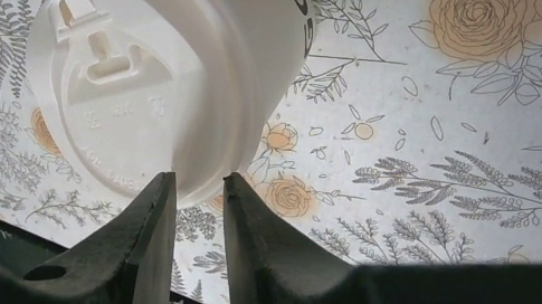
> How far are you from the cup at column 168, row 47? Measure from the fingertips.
About 0.041 m.
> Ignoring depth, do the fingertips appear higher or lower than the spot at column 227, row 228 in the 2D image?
Higher.
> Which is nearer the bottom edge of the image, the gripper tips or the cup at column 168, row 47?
The gripper tips.
